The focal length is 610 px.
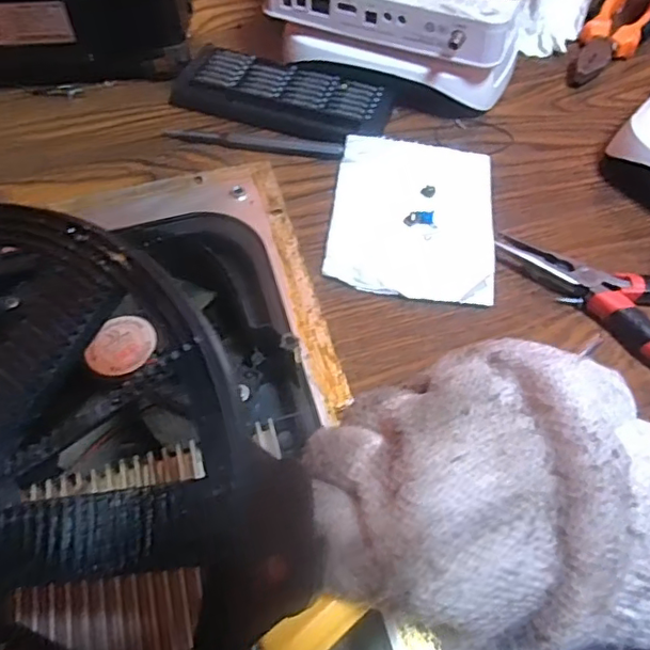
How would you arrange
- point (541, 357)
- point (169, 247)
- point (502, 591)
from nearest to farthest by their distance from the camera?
point (502, 591)
point (541, 357)
point (169, 247)

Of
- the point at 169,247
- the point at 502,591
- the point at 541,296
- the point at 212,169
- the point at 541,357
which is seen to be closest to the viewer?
the point at 502,591

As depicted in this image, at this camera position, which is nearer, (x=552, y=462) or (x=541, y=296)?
(x=552, y=462)

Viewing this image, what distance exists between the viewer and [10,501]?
0.637 ft

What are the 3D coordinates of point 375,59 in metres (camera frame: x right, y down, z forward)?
(0.036, -0.189, 0.420)

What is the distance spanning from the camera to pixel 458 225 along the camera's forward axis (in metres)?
0.385

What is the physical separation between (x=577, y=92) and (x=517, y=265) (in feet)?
0.619

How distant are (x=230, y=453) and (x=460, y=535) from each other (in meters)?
0.066

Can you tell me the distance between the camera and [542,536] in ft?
0.535

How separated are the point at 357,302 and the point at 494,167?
0.484ft

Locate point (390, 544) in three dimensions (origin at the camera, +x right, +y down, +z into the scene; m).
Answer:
(0.017, 0.056, 0.164)

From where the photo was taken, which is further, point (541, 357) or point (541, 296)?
point (541, 296)

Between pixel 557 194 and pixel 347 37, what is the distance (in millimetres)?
183

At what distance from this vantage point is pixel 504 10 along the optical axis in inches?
14.88

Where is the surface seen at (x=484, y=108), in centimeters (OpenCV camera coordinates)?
(11.7, -16.0, 43.5)

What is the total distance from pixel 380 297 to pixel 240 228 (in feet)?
0.297

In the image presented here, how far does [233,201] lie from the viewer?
0.396m

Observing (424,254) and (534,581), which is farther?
(424,254)

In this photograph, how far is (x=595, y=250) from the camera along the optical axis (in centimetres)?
37.3

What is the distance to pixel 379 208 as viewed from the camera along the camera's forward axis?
0.396 metres

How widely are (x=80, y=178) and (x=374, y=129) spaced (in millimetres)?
201

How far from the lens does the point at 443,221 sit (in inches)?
15.29

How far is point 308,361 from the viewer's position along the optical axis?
33.8cm
